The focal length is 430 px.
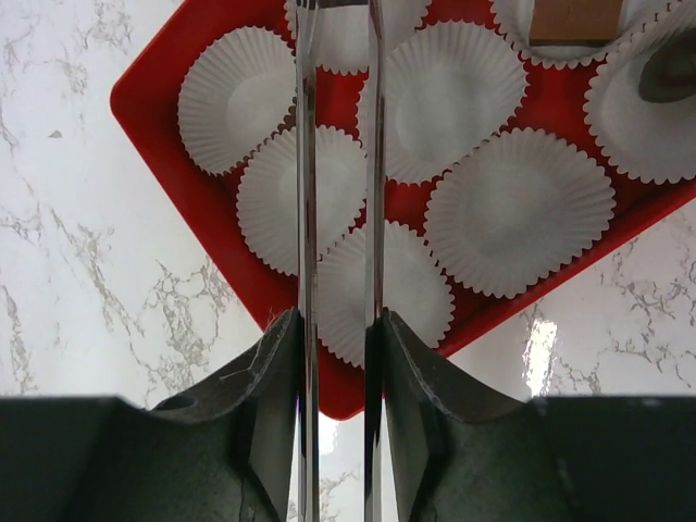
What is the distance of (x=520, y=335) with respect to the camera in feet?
0.73

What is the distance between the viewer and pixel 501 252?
0.681 feet

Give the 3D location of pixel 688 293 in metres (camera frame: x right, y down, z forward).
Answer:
(0.163, 0.015, 0.199)

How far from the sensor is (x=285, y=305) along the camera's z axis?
0.22 m

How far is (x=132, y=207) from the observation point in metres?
0.29

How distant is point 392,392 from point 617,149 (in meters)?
0.15

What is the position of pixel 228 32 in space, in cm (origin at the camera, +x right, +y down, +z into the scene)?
(-6.2, -12.2, 22.5)

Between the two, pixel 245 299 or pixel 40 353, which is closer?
pixel 245 299

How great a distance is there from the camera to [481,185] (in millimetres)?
203

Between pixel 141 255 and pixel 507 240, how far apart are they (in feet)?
0.77

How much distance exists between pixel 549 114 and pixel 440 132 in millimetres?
50

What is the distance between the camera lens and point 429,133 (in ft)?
0.66

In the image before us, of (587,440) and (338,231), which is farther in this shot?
(338,231)

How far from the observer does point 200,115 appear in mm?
238

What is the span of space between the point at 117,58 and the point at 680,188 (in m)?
0.33

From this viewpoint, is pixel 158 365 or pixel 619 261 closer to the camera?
pixel 619 261

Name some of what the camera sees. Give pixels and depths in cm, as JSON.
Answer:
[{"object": "tan block", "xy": [574, 17], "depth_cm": 18.5}]

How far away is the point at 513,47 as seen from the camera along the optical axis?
7.37 inches
